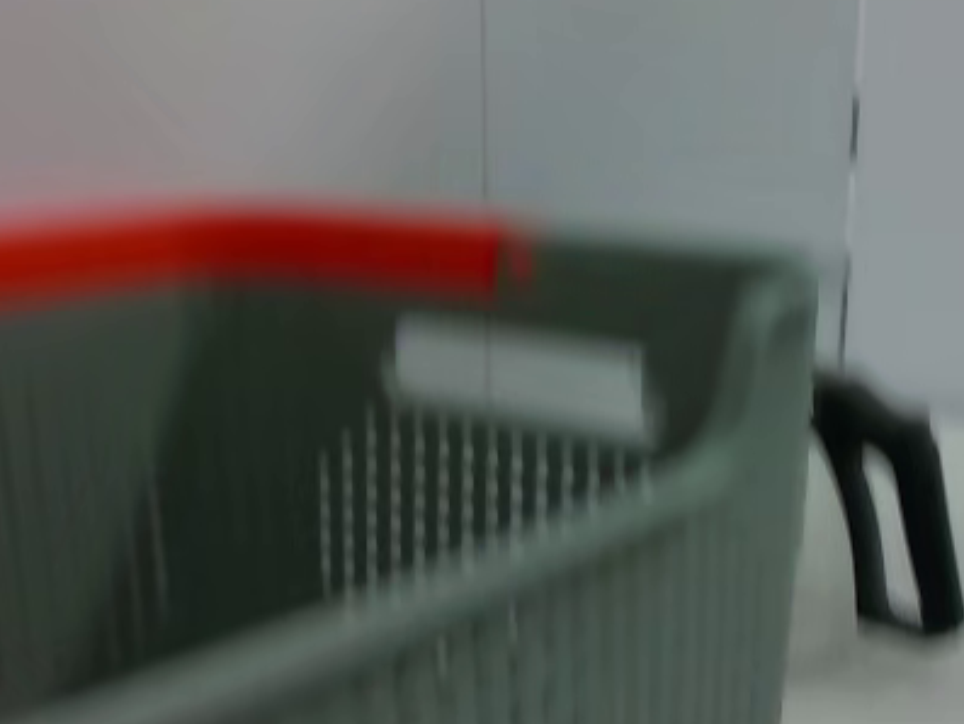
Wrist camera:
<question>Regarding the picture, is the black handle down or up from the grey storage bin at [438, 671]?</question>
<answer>Up.</answer>
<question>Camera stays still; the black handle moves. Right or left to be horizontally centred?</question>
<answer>Left.</answer>
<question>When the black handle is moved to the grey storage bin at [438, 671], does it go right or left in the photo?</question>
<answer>Left.</answer>
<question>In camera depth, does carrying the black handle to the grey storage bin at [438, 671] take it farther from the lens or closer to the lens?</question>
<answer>Closer.</answer>
